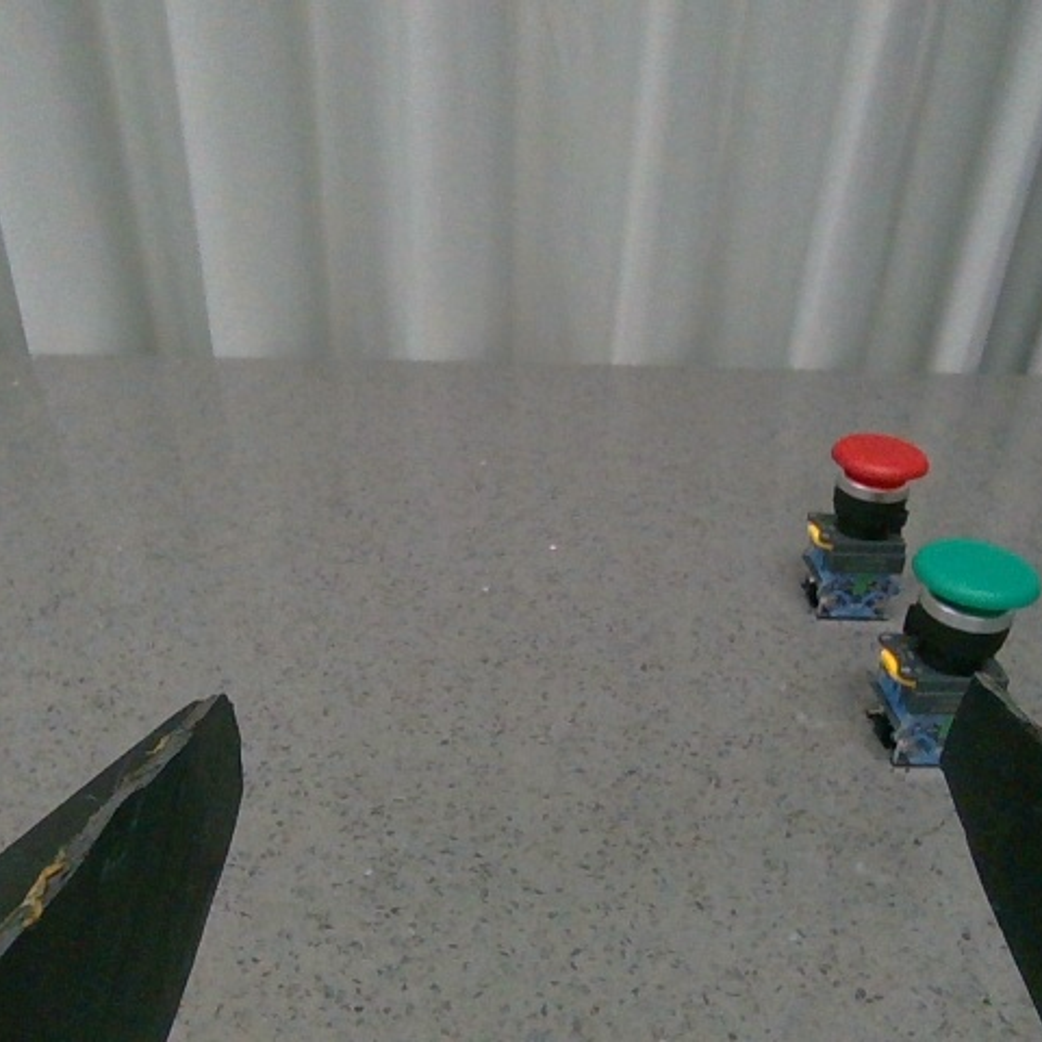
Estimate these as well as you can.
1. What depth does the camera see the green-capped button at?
about 27.5cm
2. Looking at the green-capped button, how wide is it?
about 3.7cm
